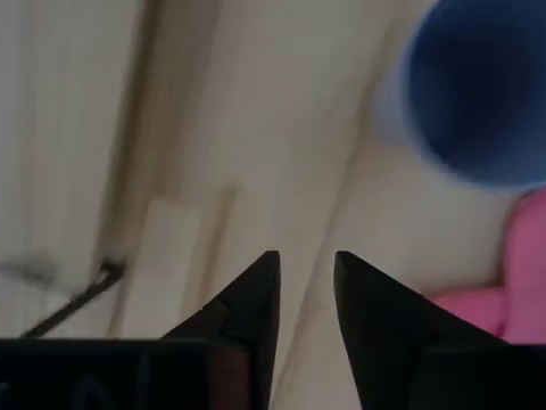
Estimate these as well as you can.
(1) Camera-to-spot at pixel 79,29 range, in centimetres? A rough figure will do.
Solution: ~22cm
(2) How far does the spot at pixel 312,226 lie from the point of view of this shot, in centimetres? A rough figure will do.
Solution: ~27cm
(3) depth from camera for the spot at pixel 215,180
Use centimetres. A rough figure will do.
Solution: ~27cm
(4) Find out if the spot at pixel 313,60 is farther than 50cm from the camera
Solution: No
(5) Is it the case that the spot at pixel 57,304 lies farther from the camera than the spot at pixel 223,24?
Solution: Yes
